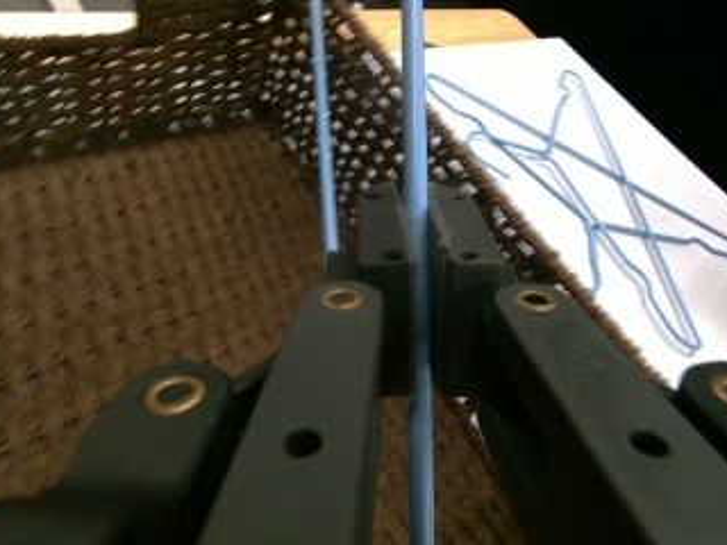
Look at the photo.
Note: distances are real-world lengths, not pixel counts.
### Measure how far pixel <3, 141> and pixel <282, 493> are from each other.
about 30.9 cm

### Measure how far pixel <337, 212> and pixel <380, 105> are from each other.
about 8.4 cm

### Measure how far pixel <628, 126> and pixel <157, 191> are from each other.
about 57.7 cm

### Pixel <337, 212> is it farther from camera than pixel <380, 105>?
yes

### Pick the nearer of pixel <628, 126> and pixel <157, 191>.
pixel <157, 191>

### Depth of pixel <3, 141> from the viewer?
about 27.4 cm

